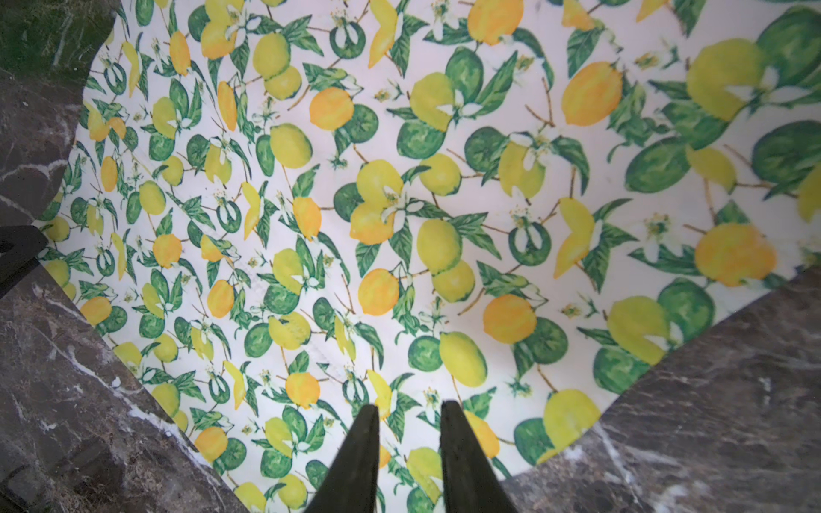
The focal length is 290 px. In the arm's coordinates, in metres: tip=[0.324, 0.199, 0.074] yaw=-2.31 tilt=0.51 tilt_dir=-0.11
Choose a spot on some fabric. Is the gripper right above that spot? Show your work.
Fabric: at (409, 205)
Spot straight below the gripper: (441, 355)
Error right in the image ≈ -0.017 m
Error up in the image ≈ 0.070 m
Image right, in the arm's axes = (cos(yaw), sin(yaw)) = (cos(-2.31), sin(-2.31)) = (-0.674, -0.739)
Image up, in the arm's axes = (-sin(yaw), cos(yaw)) = (0.739, -0.674)
Move = error right · image right + error up · image up = -0.017 · (-0.674, -0.739) + 0.070 · (0.739, -0.674) = (0.063, -0.035) m
Target = tip + move = (0.324, 0.199) + (0.063, -0.035) = (0.387, 0.164) m
Length of the move = √(0.063² + (-0.035)²) = 0.072 m
Lined up (within 0.02 m)? 0.072 ≥ 0.02, so no
